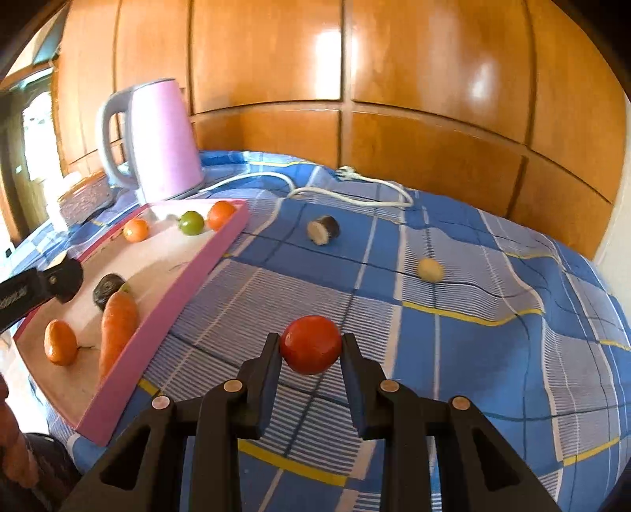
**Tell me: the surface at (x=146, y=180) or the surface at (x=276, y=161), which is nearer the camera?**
The surface at (x=146, y=180).

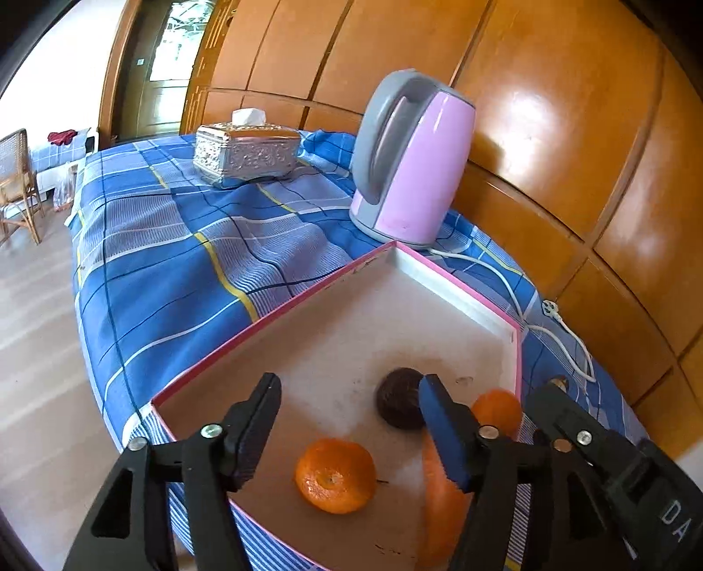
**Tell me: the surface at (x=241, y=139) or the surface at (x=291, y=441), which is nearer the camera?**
The surface at (x=291, y=441).

